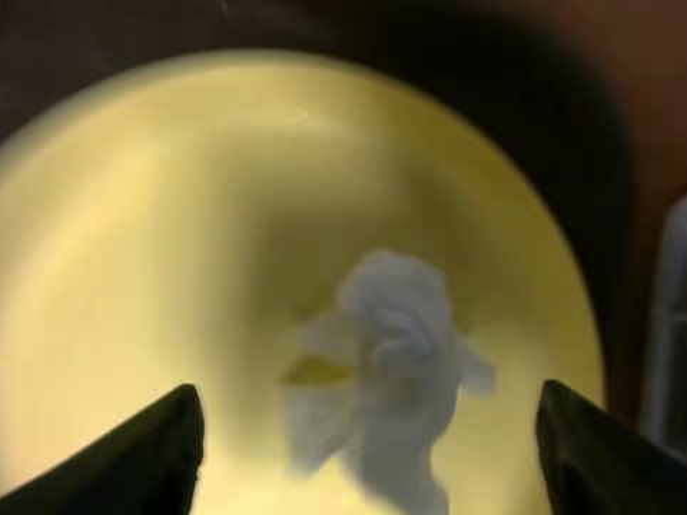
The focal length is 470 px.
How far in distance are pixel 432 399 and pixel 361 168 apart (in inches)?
3.02

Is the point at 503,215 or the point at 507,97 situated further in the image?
the point at 507,97

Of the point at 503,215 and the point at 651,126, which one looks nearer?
the point at 503,215

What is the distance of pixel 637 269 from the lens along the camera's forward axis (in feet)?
0.517

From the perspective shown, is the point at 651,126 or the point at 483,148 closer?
the point at 483,148

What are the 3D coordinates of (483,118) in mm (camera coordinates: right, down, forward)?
(48, -48, 158)

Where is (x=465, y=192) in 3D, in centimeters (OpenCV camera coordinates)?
(3.8, -2.0, 14.1)

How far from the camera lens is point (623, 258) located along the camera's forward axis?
157 millimetres

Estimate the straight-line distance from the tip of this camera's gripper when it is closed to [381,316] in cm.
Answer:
5.6

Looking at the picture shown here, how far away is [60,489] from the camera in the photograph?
59mm

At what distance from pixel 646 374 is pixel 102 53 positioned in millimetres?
208

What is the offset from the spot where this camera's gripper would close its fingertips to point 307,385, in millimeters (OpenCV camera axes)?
(-15, 5, 49)

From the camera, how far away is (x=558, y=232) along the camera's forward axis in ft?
0.442

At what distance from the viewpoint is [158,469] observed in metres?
0.080

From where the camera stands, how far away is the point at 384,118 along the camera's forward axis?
0.140m

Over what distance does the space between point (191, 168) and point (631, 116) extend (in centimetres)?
15.6

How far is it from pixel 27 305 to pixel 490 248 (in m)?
0.137

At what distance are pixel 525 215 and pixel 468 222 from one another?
0.056 ft

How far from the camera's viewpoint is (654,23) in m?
0.172

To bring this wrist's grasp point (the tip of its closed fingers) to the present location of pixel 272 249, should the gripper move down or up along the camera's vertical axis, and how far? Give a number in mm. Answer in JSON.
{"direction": "up", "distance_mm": 37}

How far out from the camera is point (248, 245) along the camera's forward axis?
14.6cm

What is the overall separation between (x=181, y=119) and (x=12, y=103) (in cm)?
5.5

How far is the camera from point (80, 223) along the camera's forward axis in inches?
5.48

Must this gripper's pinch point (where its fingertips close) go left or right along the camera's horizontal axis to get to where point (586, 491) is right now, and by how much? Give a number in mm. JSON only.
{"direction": "right", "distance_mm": 38}

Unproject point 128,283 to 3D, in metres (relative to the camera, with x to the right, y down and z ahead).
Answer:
(-0.065, 0.008, 0.142)
